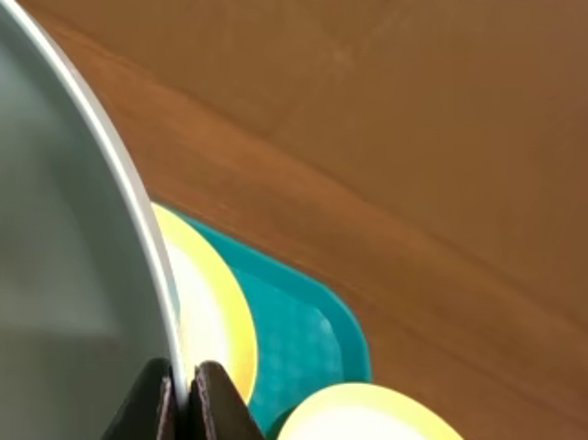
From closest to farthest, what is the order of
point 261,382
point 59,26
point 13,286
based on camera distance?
point 13,286, point 261,382, point 59,26

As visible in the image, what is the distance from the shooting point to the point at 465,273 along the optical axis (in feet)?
2.436

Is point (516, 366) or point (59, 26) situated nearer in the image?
point (59, 26)

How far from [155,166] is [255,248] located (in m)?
0.112

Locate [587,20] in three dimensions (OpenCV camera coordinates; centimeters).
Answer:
(26.8, -18.7, 59.4)

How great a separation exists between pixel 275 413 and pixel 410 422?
0.138m

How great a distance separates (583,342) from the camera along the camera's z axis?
833mm

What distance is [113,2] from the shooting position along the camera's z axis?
1.745 ft

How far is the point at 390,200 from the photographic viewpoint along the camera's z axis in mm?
721

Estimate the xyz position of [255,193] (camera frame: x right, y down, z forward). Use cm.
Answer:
(-3.8, -2.5, 56.9)

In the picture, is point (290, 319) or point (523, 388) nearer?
point (290, 319)

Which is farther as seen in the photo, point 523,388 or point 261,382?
point 523,388

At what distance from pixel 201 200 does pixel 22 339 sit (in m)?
0.397

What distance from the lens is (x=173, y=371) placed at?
8.6 cm

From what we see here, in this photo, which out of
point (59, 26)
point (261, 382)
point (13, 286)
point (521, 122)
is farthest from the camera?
point (521, 122)

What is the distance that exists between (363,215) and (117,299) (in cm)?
57.8

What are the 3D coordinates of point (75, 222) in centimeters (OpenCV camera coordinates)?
(-4.1, 0.1, 10.8)

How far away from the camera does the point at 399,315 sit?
60.1 cm

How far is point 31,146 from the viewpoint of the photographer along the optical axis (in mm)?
106

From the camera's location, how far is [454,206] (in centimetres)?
73.4

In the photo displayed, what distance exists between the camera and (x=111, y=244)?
106mm

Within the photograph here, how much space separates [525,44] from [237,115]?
28.6 centimetres

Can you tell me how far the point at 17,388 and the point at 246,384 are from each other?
0.990 feet
